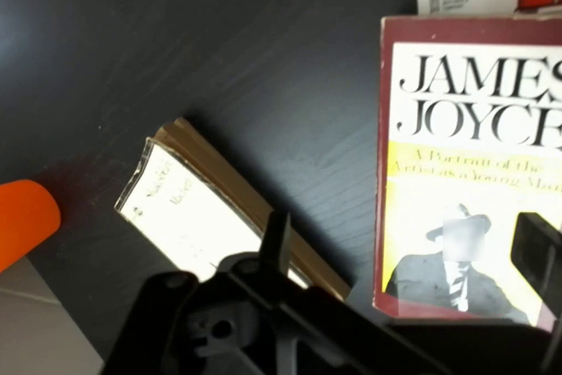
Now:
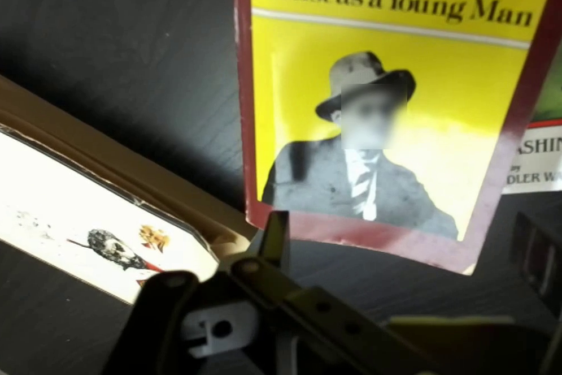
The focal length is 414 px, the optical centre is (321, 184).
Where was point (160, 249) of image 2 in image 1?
hidden
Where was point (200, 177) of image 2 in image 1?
[321, 246]
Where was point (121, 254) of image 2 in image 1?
hidden
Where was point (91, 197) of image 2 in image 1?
[247, 242]
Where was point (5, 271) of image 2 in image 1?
[138, 267]
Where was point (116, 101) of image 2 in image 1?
[284, 183]
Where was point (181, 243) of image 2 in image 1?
hidden
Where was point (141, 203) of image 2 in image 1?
hidden
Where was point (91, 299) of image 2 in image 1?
hidden
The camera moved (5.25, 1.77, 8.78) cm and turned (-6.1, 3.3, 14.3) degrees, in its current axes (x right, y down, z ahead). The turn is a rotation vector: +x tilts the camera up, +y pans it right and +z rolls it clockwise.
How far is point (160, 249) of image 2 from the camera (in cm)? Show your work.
Same point in image 1: hidden, so can't triangulate
Depth ≈ 21.9 cm
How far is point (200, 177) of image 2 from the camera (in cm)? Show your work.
Same point in image 1: (321, 246)
Lens distortion: small
Corrected for the turn = (321, 246) rotated by (6.1, -3.3, -14.3) degrees = (307, 203)
Parallax in x = 307 − 200 = 107 px
Pixels from centre = 307 − 321 = -14 px
Depth = (focal length × move right − pixels from centre × move ahead) ÷ parallax = (414 × 5.25 − (-14) × 8.78) ÷ 107 = (2173.5 − (-122.92)) ÷ 107 = 2296.42 ÷ 107 = 21.5 cm
